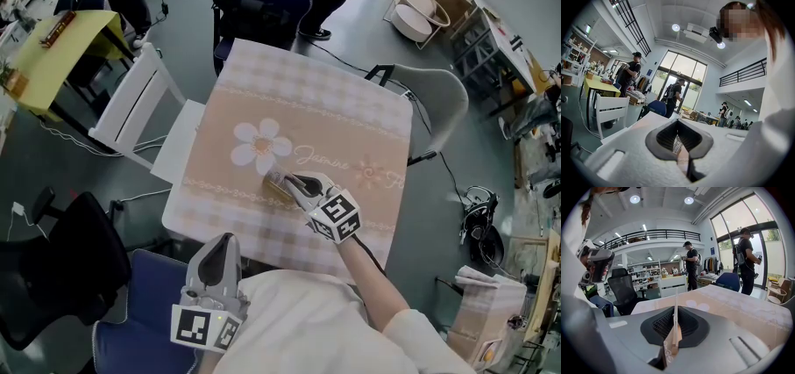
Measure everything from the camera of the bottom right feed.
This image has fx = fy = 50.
When you look at this picture and think about how far things are from the camera, which would you say is nearer, the point at [641, 237] or the point at [647, 308]?
a) the point at [641, 237]
b) the point at [647, 308]
Answer: b
Can you tell me whether the point at [717, 265] or the point at [650, 288] is closer to the camera?
a) the point at [650, 288]
b) the point at [717, 265]
Answer: b
Depth to the point at [699, 279], please.
a) 310 centimetres
b) 574 centimetres
Answer: a
Please tell me the depth of the point at [706, 247] as seen from the camera.
a) 112 centimetres
b) 235 centimetres
c) 162 centimetres
d) 342 centimetres
Answer: d
Say the depth of the point at [680, 238].
a) 326 centimetres
b) 563 centimetres
Answer: a
